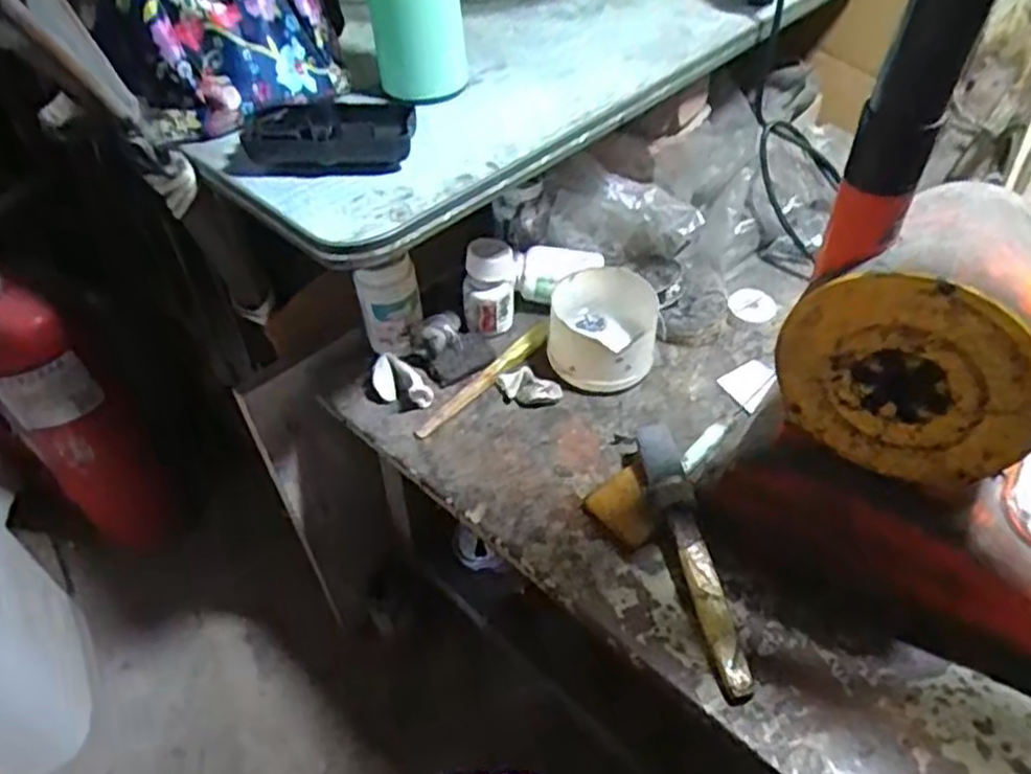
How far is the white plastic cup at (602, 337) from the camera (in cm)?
62.4
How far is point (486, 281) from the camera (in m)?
0.627
